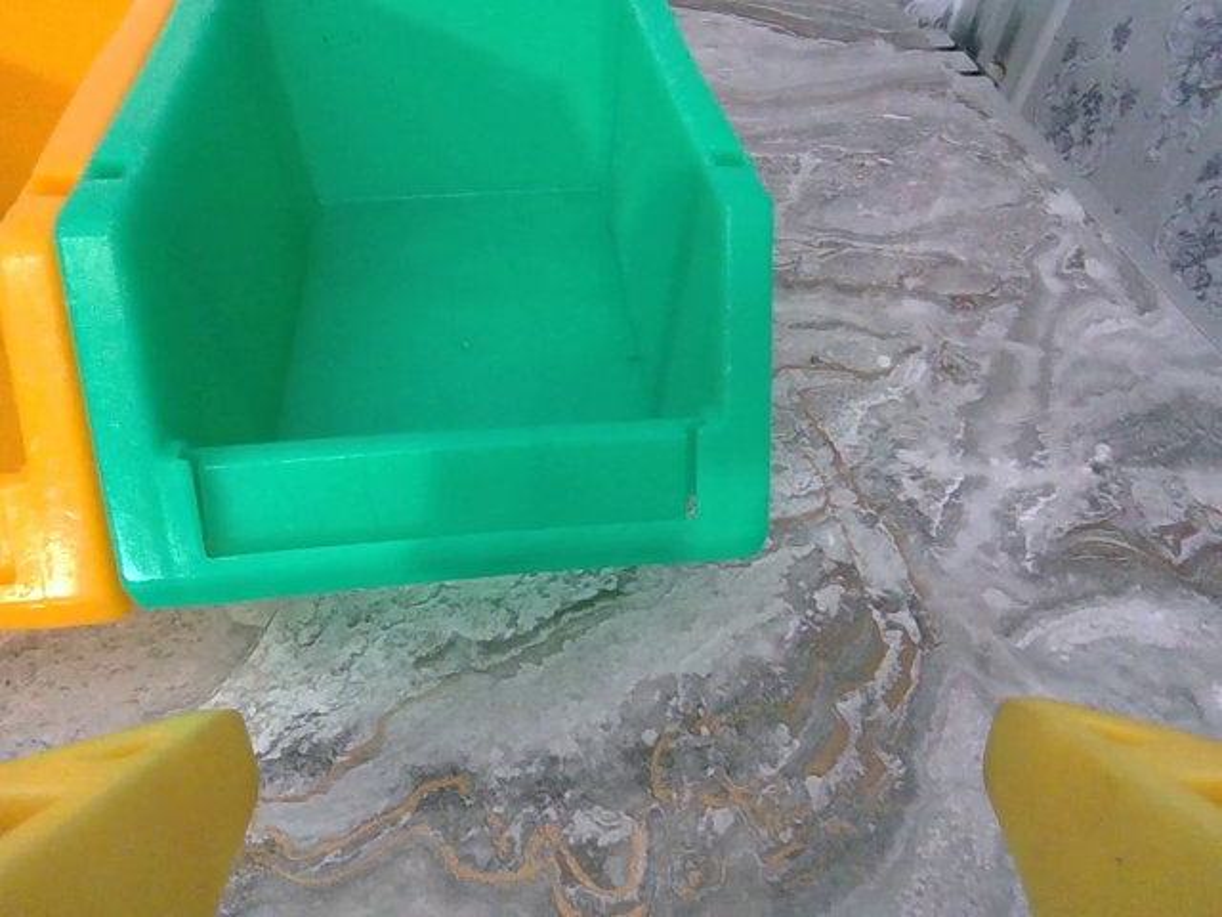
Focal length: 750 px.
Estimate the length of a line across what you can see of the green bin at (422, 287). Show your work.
Real span: about 11.9 cm
Opposite edges: (70, 312), (770, 253)
Span in the image = sqrt((770 - 70)^2 + (312 - 253)^2) = 702 px
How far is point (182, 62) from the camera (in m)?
0.157
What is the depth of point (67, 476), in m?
0.127
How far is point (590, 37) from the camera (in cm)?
23.3
